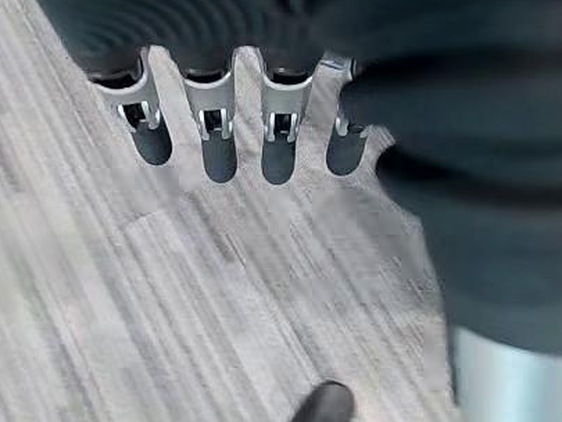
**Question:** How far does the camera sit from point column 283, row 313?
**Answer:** Maybe 60.5 cm.

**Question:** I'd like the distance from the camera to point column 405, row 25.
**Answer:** The depth is 6.4 cm.

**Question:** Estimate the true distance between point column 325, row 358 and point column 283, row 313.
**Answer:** Best guess: 8.3 cm.

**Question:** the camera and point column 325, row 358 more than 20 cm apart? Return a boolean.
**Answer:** True

